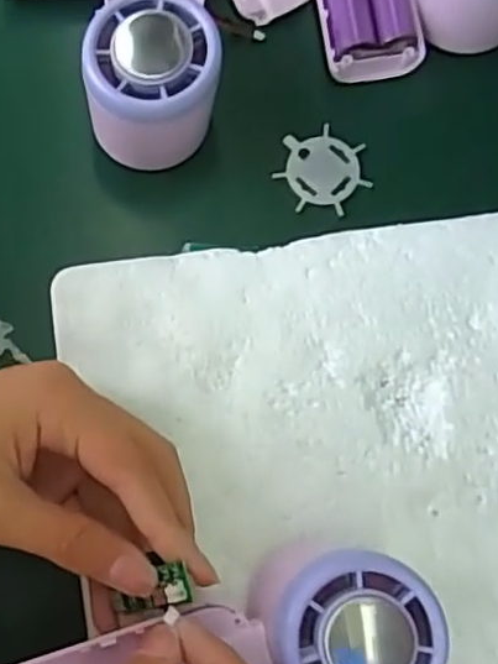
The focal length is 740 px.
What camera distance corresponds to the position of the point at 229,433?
31.3 centimetres

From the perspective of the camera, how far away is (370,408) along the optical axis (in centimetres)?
32.4

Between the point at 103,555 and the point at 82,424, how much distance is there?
47 mm

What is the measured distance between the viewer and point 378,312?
333 mm

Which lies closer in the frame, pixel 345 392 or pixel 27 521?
pixel 27 521

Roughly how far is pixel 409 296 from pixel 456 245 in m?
0.032

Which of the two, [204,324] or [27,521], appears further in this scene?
[204,324]

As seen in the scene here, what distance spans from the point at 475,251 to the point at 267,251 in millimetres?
89

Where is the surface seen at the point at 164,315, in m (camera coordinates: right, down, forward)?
(-0.038, -0.006, 0.322)

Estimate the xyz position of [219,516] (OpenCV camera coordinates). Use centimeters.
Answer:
(-1.4, 7.7, 30.4)

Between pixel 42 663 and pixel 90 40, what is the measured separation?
242 mm

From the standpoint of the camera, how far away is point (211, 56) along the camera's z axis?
0.305m

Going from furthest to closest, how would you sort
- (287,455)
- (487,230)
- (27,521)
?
(487,230)
(287,455)
(27,521)

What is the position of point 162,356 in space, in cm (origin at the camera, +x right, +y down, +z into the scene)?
(-3.9, 1.2, 31.7)

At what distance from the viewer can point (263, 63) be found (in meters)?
0.373

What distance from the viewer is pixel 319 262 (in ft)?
1.103

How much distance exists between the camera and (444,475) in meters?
0.320

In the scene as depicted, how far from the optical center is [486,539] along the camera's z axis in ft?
1.035

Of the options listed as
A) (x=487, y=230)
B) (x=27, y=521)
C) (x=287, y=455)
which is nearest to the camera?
(x=27, y=521)

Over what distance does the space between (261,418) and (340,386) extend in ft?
0.119

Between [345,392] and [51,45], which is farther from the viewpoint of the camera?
[51,45]

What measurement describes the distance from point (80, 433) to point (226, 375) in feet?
0.272

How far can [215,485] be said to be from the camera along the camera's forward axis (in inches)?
12.09
